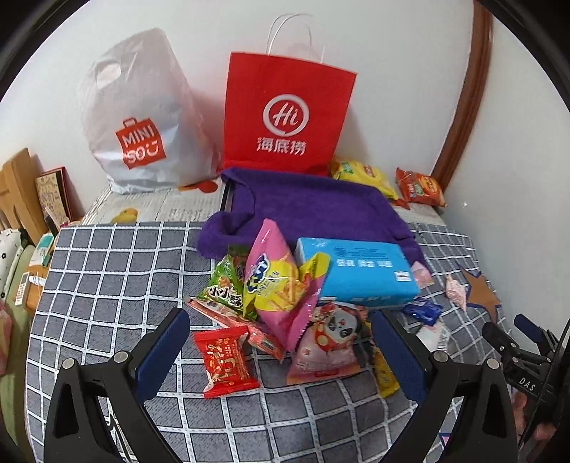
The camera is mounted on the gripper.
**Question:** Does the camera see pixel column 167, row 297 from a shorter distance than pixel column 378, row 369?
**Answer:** No

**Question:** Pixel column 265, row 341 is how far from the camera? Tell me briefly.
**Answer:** Approximately 207 millimeters.

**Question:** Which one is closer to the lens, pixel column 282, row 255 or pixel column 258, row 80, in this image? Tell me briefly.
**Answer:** Looks like pixel column 282, row 255.

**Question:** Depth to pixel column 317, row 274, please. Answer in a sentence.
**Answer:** The depth is 212 millimeters.

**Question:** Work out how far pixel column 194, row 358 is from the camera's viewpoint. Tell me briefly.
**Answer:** 195 millimeters.

